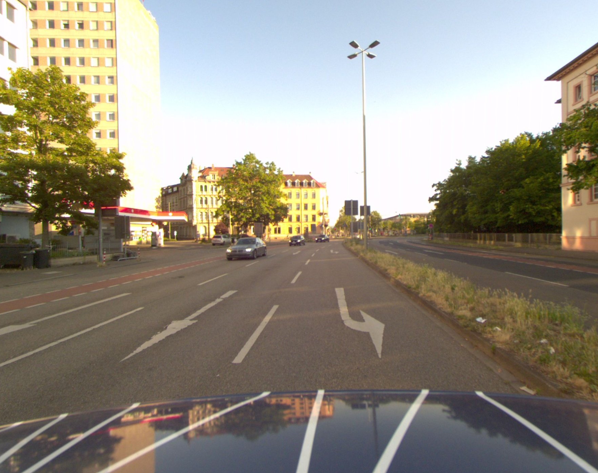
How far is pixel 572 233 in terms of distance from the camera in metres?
20.2

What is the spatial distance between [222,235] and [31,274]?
28001mm

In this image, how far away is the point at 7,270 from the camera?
17088mm

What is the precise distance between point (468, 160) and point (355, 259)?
3348 cm

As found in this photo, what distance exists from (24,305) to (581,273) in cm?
1825

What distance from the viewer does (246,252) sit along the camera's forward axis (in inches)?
785

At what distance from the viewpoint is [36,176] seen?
19013 millimetres

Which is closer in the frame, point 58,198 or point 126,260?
point 58,198

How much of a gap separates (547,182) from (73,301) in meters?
34.0

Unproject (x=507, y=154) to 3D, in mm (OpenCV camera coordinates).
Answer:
(20754, -8052, 28899)

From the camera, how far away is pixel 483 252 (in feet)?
76.7

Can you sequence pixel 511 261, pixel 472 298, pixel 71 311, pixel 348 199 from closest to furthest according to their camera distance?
1. pixel 472 298
2. pixel 71 311
3. pixel 511 261
4. pixel 348 199

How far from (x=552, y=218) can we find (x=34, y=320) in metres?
32.7

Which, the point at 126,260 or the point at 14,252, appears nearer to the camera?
the point at 14,252

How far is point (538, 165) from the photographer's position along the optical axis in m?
27.2

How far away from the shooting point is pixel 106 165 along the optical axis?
19.3m

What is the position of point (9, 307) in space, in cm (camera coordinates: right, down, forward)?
(-767, 188, 885)

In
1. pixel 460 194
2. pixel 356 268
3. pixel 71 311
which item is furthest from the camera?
pixel 460 194

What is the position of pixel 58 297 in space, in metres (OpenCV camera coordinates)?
(-7.27, 1.85, 10.03)

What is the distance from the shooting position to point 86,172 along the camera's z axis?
18.3m

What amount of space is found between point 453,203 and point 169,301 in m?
36.9

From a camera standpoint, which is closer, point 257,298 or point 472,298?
point 472,298

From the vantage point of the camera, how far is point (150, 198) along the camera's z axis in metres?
57.8
